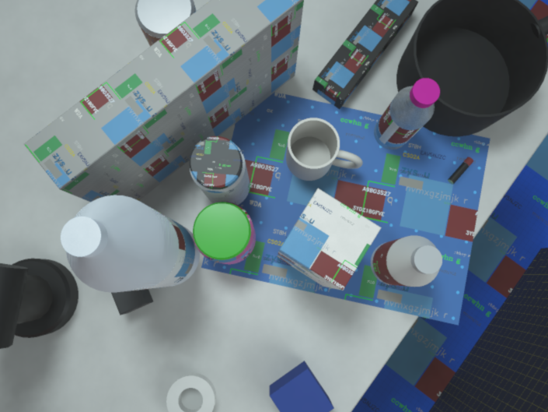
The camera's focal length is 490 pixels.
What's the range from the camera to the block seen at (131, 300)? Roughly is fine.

roughly 25 inches

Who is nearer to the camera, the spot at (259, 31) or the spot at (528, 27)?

the spot at (259, 31)

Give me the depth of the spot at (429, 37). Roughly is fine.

roughly 28 inches

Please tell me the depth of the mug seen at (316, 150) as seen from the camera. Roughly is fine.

roughly 27 inches

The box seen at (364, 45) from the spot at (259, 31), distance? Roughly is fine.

roughly 9 inches

